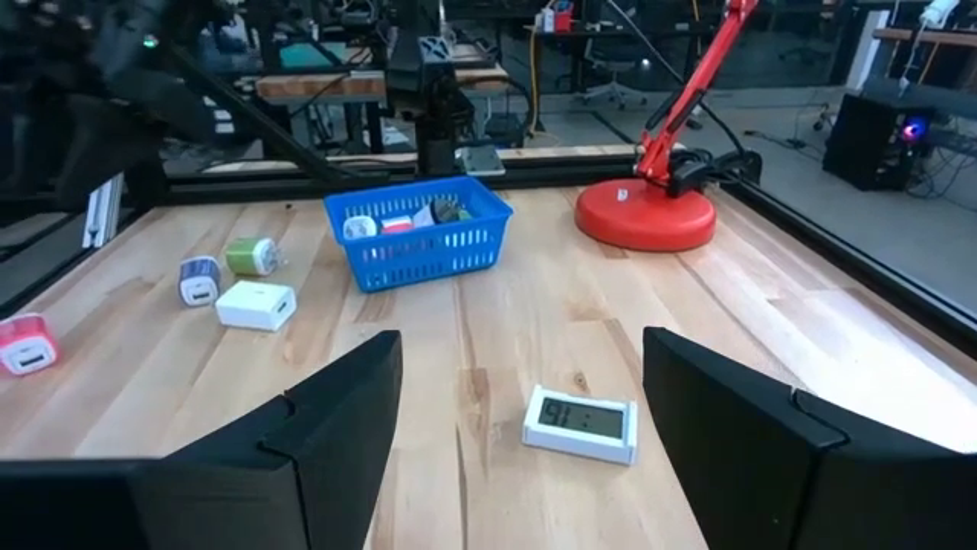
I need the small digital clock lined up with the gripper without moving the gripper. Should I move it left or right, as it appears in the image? left
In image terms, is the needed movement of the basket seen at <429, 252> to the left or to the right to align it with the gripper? right
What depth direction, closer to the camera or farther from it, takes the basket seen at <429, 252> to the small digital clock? closer
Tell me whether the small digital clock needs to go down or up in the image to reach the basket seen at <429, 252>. up
